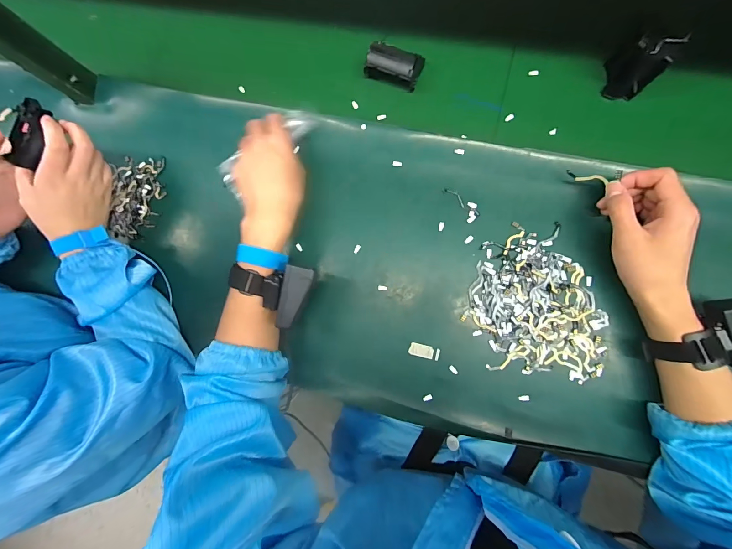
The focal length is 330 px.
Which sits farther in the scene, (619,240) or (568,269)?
(568,269)

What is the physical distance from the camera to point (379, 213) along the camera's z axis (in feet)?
1.393

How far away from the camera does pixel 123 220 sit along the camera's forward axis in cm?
46.9

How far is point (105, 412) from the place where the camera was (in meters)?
0.333

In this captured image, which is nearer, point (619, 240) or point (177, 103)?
point (619, 240)

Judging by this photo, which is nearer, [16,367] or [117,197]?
[16,367]

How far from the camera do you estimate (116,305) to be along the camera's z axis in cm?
39.7

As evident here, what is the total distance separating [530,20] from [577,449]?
87.2 centimetres

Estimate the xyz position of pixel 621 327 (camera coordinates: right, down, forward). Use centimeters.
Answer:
(28.2, 5.8, 36.6)

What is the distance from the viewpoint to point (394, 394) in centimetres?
40.1

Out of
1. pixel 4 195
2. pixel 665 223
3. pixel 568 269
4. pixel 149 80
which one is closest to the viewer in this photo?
pixel 665 223

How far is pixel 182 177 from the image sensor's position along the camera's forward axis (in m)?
0.470

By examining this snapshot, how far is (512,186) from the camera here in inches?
15.59

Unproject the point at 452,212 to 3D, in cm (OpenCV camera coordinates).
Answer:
(10.6, -7.6, 41.0)

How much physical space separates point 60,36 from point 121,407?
0.538 m

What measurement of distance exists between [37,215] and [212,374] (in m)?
0.289

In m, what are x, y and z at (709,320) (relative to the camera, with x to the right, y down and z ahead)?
(0.351, 0.047, 0.339)

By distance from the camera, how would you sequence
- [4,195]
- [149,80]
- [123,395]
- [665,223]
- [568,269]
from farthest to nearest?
[149,80] → [4,195] → [568,269] → [123,395] → [665,223]

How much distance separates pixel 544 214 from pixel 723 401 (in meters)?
0.240

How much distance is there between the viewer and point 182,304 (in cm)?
45.9

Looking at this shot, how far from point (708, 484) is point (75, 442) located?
1.933 feet

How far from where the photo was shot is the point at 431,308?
406 mm

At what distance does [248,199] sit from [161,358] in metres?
0.212
